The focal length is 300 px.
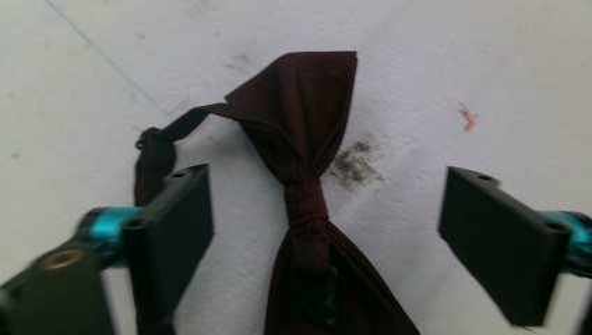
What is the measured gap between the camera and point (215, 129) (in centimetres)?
13.7

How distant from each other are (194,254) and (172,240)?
1.4 centimetres

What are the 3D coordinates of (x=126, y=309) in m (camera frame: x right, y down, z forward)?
(-0.058, 0.049, 0.103)

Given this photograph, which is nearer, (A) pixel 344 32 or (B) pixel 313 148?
(B) pixel 313 148

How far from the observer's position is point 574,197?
125 mm

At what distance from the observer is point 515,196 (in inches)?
4.96

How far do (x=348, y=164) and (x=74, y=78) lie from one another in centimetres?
13.7

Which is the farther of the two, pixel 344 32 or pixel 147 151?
pixel 344 32

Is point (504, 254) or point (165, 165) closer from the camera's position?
point (504, 254)

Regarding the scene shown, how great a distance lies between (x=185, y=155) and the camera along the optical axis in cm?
13.5

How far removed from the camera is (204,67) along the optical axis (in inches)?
5.69

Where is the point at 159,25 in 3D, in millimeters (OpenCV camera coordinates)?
(-68, -71, 150)

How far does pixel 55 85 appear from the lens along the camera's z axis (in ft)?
0.477

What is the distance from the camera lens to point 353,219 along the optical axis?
126 mm

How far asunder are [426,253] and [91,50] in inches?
7.16

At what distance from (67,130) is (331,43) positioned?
5.13 inches

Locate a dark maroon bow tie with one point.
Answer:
(300,131)

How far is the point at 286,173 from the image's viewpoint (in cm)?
11.5
